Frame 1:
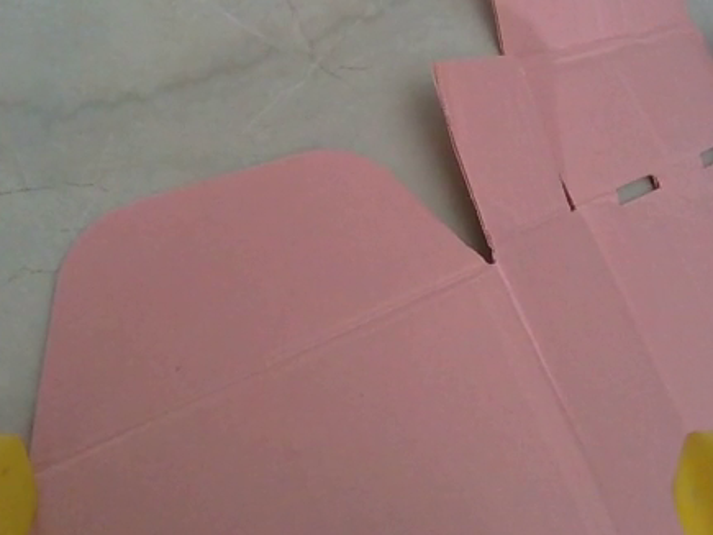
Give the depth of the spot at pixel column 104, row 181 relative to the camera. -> 11.8 cm
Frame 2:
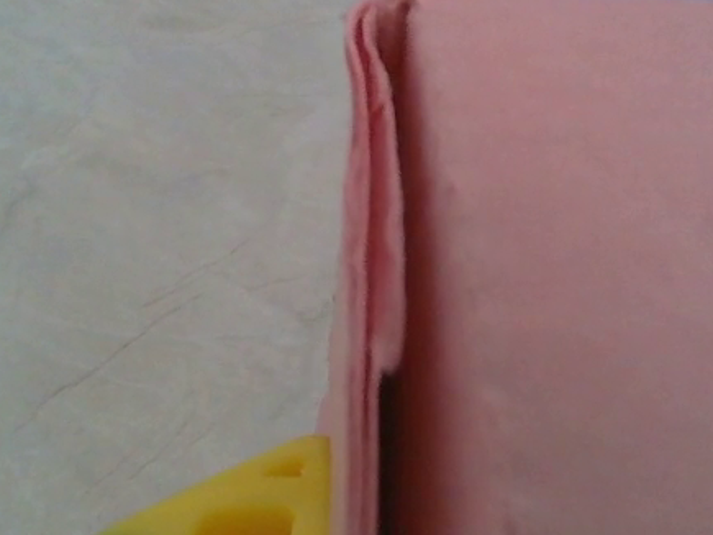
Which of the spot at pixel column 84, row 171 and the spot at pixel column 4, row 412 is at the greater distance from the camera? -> the spot at pixel column 84, row 171
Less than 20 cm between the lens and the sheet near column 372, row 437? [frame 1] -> yes
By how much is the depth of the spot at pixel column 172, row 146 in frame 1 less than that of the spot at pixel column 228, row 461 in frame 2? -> 7.2 cm
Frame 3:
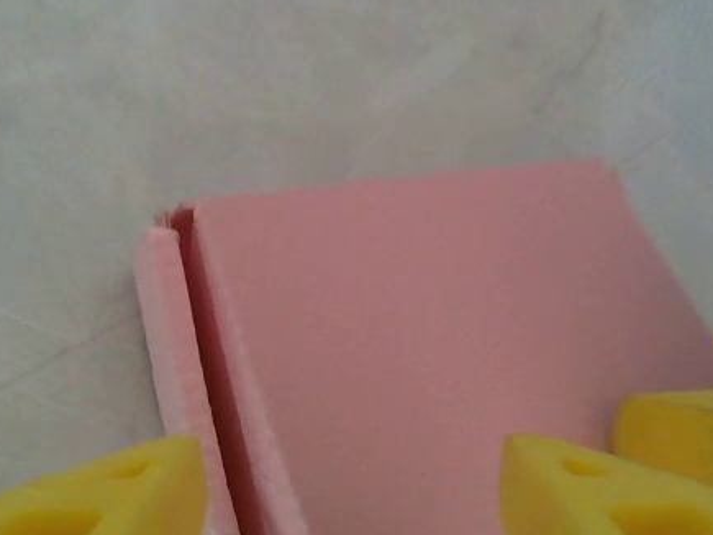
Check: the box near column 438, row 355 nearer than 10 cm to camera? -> no
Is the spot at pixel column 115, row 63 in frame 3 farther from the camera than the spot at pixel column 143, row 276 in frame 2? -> no
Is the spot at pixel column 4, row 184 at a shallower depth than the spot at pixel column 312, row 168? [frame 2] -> yes
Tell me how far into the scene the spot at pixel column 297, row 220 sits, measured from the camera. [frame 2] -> 27.3 cm
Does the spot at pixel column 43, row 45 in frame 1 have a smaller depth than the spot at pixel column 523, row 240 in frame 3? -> yes
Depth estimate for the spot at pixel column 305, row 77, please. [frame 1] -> 14.5 cm
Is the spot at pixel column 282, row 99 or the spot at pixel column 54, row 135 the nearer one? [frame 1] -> the spot at pixel column 54, row 135
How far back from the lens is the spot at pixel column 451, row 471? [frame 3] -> 14.1 cm
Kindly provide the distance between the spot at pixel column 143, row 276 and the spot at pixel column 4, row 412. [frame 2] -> 6.2 cm
